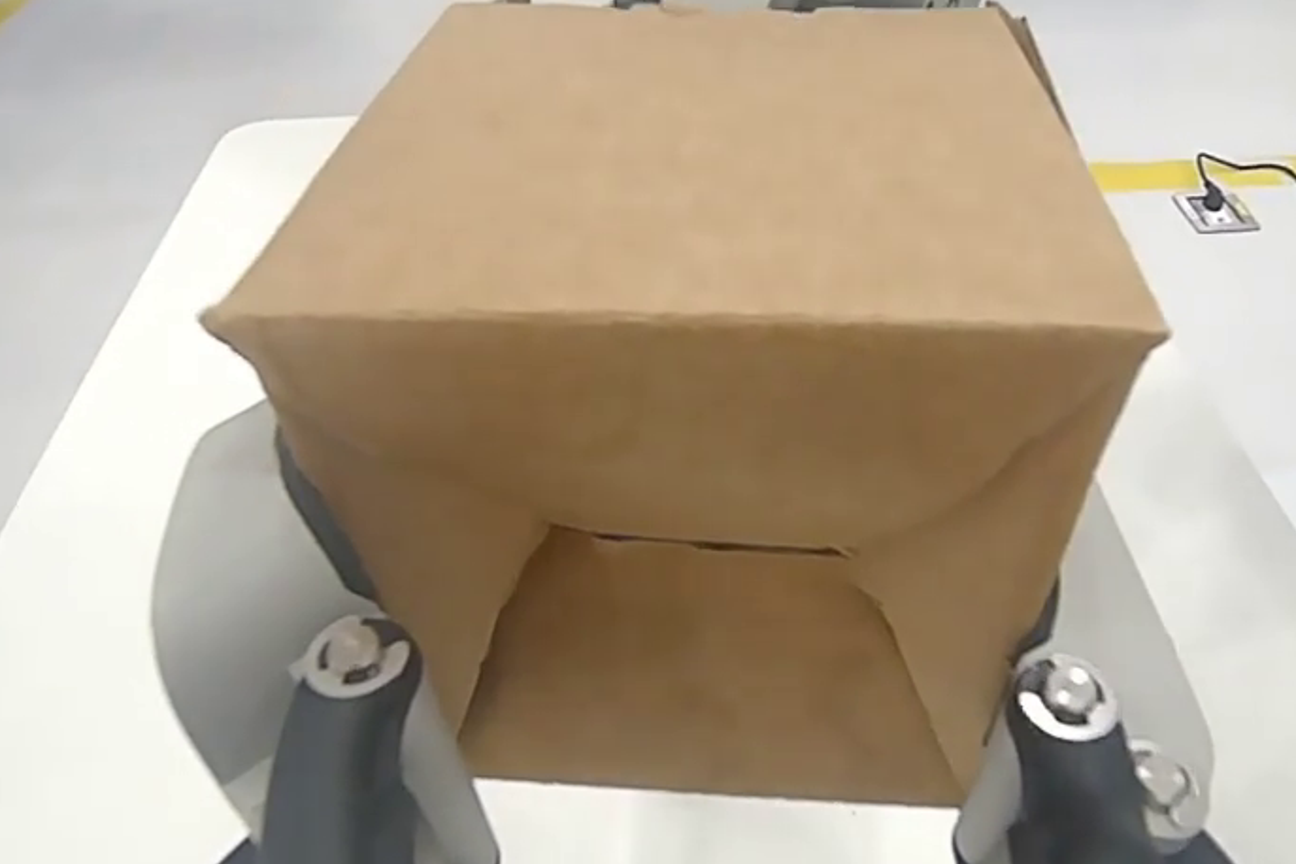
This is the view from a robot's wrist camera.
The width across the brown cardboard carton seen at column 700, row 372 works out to 7.4 cm.
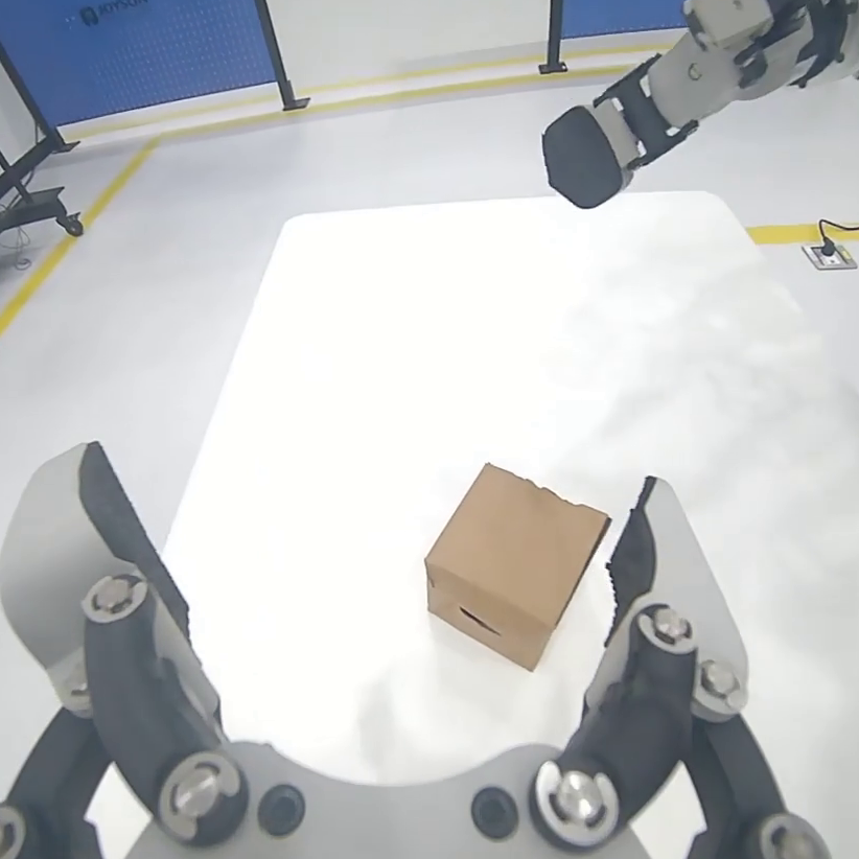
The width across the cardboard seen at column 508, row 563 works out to 7.7 cm.
